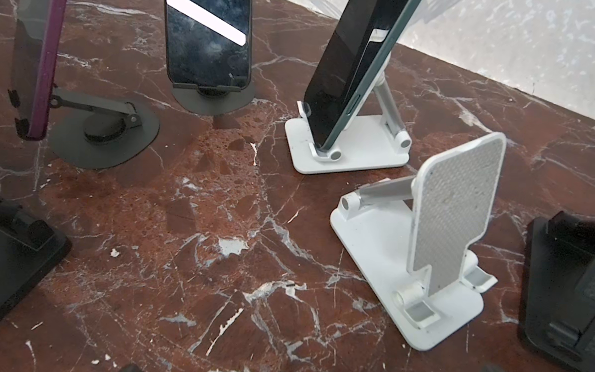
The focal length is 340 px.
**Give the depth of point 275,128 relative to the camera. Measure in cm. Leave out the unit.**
32.9

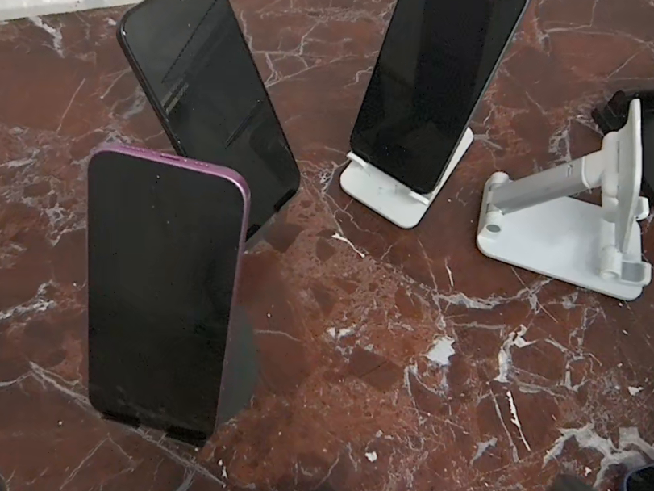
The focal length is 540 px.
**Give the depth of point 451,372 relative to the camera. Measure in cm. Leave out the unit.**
36.0

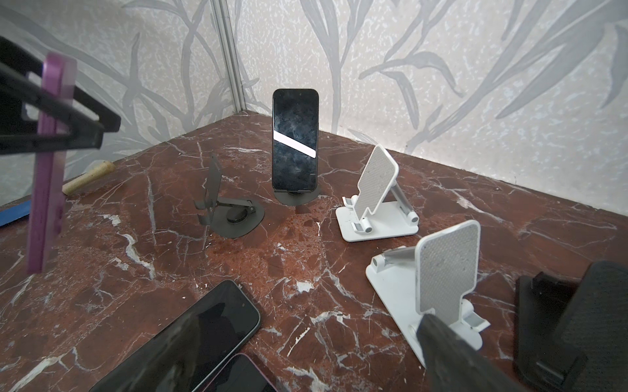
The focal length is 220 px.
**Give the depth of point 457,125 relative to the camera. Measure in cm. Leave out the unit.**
44.0

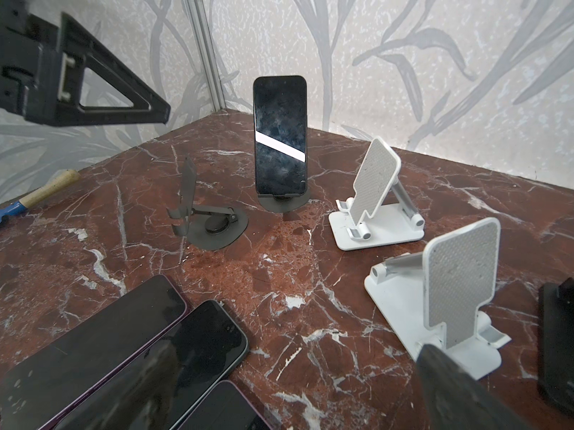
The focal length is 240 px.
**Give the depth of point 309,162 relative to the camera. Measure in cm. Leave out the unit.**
46.2

